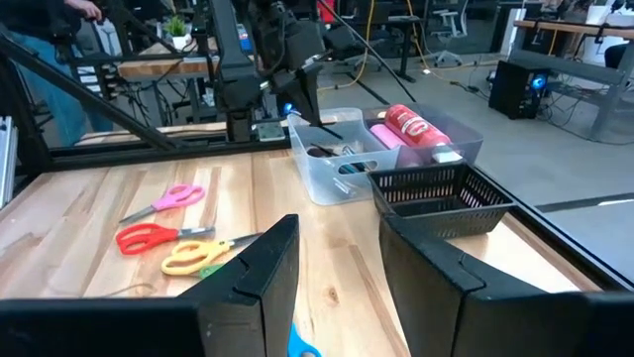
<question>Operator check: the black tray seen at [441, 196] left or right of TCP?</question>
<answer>right</answer>
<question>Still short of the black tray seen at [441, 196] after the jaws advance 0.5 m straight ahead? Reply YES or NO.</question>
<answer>NO</answer>
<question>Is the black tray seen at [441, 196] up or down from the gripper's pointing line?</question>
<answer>down</answer>
